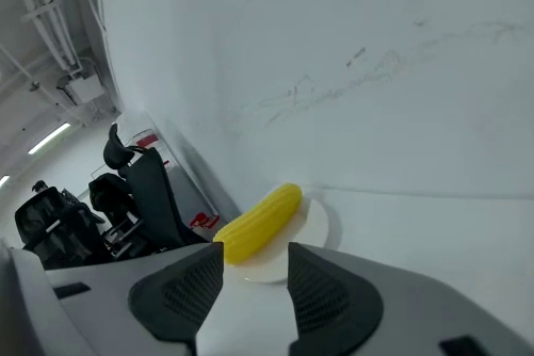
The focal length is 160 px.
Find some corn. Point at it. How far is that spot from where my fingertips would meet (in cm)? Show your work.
Where the fingertips would meet: pixel (247, 241), depth ~ 10.7 cm
Corn: pixel (245, 235), depth ~ 20.7 cm
Forward = object depth - fingertip depth = 20.7 - 10.7 = 10.0 cm
Right of the fingertips ~ -0.8 cm
Down from the fingertips ~ 4.0 cm
Total distance = sqrt(forward**2 + right**2 + down**2) = sqrt(10.0**2 + (-0.8)**2 + 4.0**2) = 10.8 cm
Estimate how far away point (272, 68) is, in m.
0.212
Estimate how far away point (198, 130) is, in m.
0.518
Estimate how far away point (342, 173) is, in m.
0.235
